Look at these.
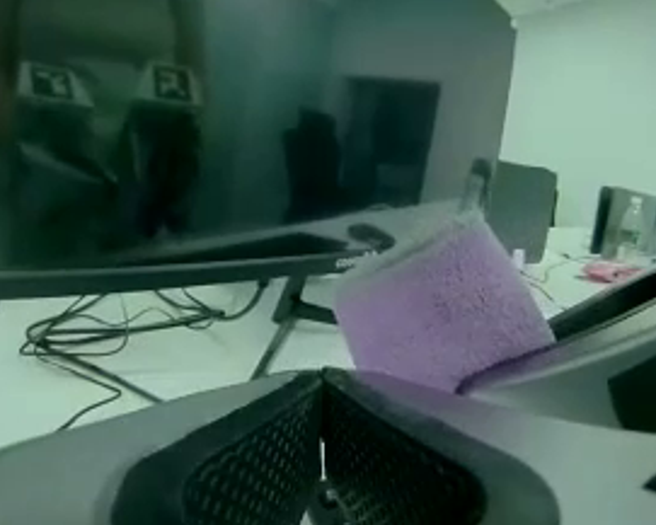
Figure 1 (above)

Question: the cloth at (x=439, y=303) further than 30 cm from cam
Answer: no

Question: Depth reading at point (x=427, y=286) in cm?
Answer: About 12.2 cm.

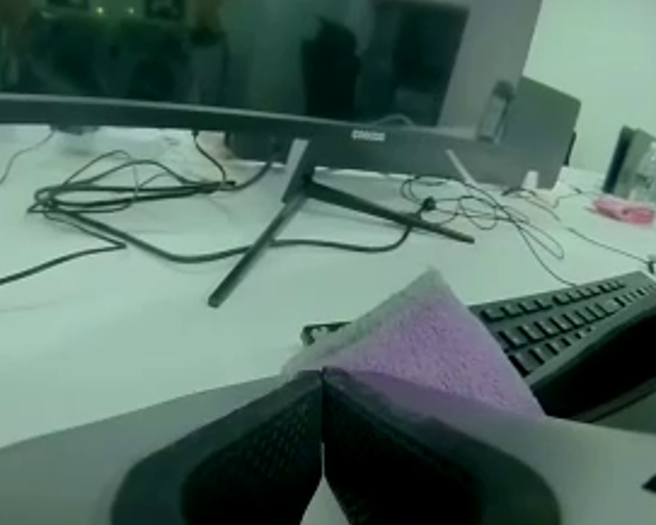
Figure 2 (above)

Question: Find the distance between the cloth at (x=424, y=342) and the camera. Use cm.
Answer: Roughly 10.9 cm.

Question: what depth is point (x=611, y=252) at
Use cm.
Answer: About 52.2 cm from the camera.

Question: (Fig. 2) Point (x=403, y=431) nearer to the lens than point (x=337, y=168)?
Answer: yes

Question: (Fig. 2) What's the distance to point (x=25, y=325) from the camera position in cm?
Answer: I'd say 17.2 cm.

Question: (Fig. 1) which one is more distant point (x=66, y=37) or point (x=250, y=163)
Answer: Point (x=250, y=163) sits farther back.

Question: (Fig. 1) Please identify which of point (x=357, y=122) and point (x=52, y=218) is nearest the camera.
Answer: Pretty sure it's point (x=52, y=218).

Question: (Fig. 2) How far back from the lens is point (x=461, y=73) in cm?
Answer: Depth: 37.0 cm.

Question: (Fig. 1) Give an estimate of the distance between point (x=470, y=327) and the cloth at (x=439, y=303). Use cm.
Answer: The distance is about 1.3 cm.

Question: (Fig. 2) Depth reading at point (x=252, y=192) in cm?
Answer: The camera is 42.8 cm from point (x=252, y=192).

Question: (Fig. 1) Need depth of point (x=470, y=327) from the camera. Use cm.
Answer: Looks like 11.8 cm.

